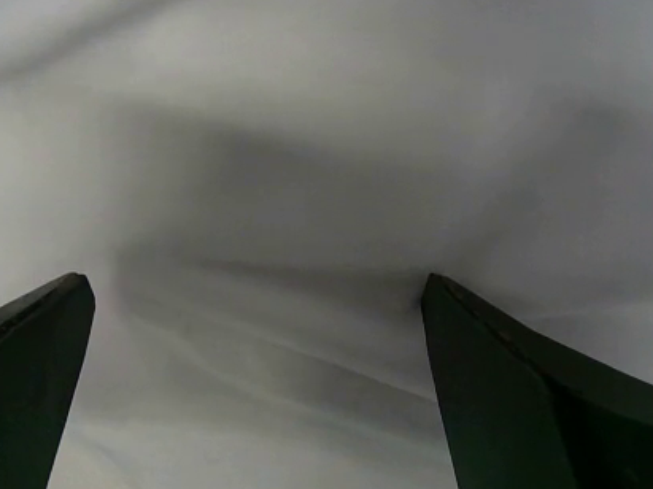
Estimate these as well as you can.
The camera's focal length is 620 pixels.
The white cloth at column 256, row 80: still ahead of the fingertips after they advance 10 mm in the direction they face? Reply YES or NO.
YES

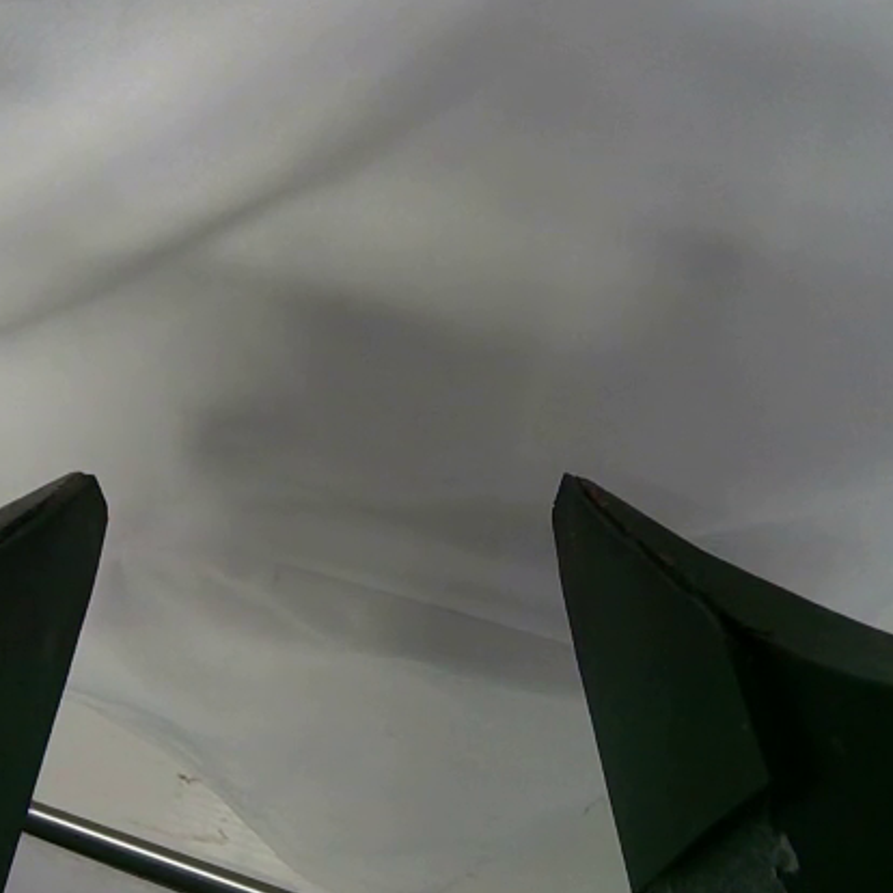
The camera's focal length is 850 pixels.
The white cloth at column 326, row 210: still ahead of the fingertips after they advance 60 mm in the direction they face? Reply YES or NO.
NO

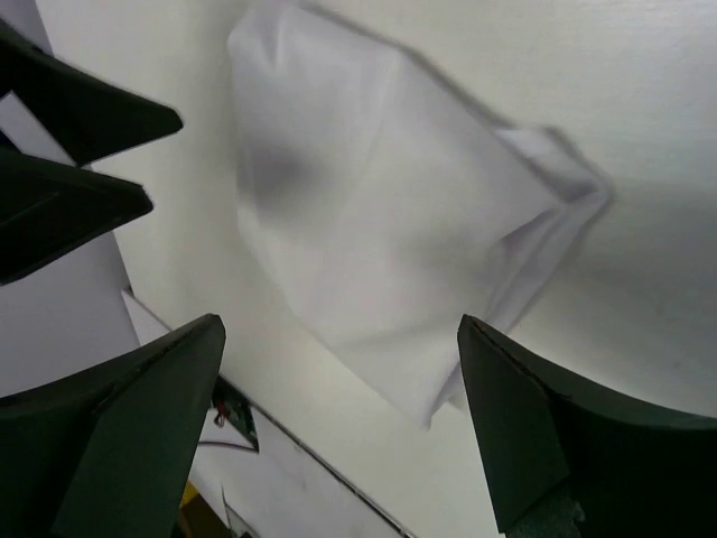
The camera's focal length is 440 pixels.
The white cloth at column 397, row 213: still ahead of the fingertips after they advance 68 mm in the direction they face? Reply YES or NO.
YES

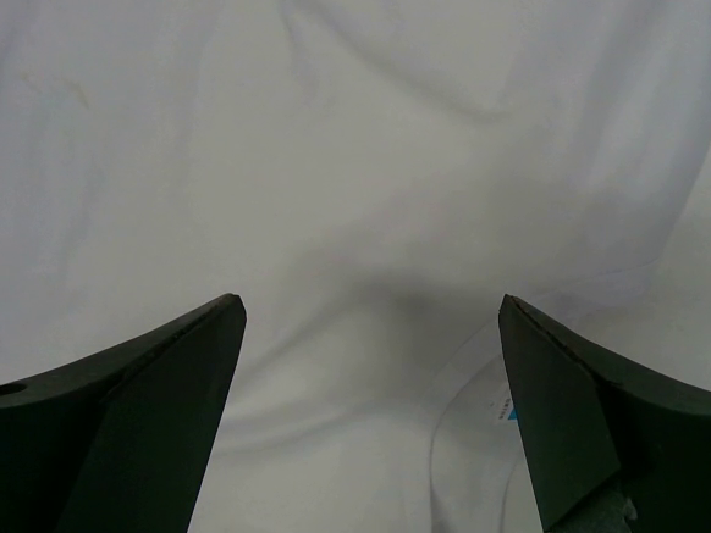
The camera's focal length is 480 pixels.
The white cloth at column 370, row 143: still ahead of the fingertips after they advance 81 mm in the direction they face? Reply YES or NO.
YES

